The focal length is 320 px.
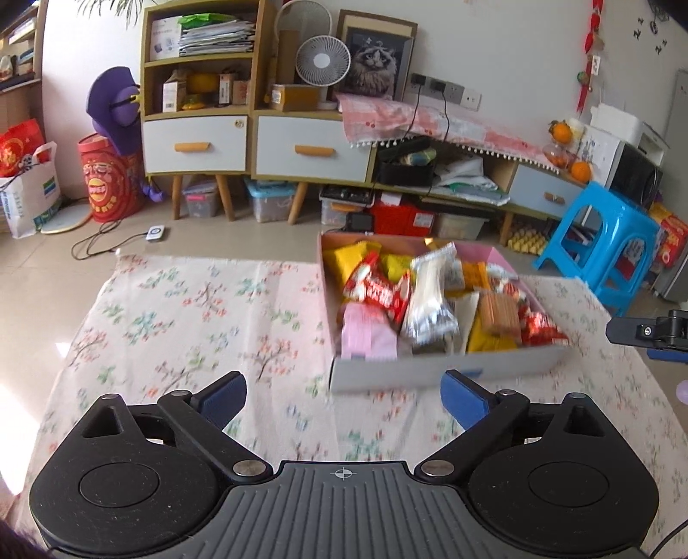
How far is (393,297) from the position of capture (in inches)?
10.97

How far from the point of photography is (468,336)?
290 millimetres

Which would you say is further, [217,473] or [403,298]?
[403,298]

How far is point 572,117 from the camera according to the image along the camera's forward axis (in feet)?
3.467

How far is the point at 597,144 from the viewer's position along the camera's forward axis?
99.2cm

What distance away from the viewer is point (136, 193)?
103.1 centimetres

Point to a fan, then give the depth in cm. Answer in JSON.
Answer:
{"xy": [323, 58], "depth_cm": 82.5}

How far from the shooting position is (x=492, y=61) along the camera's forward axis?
37.28 inches

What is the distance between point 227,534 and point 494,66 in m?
1.492

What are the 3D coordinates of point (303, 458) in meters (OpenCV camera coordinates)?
(-0.031, 0.121, 0.218)

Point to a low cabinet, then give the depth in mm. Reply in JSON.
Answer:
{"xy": [310, 146], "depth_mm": 915}

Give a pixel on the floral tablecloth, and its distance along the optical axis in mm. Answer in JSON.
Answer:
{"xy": [194, 327], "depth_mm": 298}

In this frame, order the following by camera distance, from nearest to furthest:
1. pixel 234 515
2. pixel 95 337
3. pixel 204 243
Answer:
1. pixel 234 515
2. pixel 95 337
3. pixel 204 243

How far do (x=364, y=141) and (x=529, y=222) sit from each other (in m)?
0.974

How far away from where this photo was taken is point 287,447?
0.223 meters

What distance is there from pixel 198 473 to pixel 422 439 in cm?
22.3

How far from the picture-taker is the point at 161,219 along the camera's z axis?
3.412 feet

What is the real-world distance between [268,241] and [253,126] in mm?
381

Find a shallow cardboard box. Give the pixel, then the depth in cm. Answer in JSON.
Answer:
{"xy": [430, 372], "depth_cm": 26.0}

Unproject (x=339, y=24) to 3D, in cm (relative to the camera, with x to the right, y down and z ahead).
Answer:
(-1.9, -96.9, 83.9)
